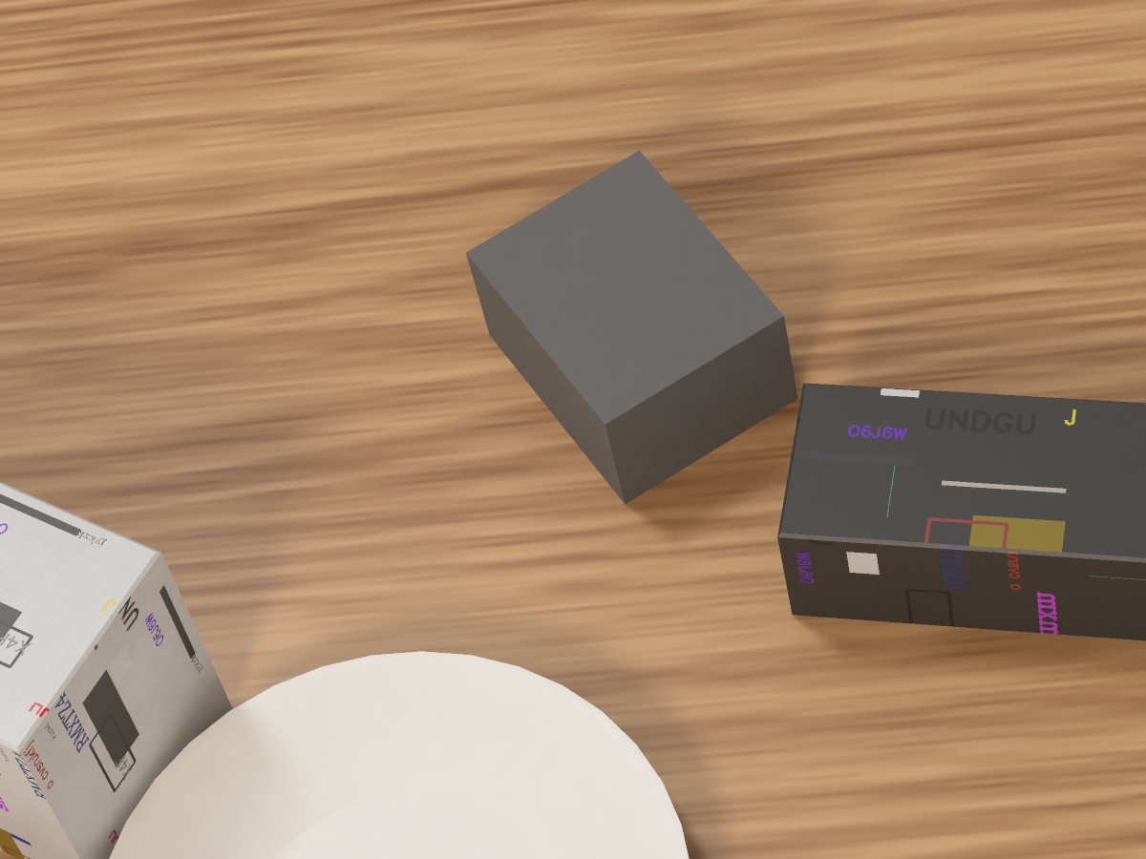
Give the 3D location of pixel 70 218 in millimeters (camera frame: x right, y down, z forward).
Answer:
(-138, -58, 971)

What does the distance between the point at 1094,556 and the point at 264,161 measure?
0.907ft

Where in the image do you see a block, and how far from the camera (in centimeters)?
(634, 325), 87.7 centimeters

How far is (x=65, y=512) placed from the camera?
82.3 cm

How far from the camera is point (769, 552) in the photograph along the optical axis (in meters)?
0.877

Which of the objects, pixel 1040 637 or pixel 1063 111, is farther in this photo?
pixel 1063 111

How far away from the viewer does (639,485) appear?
888 mm

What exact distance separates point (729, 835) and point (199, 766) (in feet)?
0.420

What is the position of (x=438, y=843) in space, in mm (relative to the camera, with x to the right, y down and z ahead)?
(-32, 98, 840)

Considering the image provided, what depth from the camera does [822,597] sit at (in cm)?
85.5

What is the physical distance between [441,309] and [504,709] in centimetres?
13.4

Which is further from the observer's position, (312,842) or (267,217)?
(267,217)

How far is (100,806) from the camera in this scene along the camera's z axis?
831 mm

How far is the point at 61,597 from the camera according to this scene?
809mm

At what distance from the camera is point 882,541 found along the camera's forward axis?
830mm

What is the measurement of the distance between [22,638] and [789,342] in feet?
0.727

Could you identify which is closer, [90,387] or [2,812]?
[2,812]

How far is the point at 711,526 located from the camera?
0.883 m
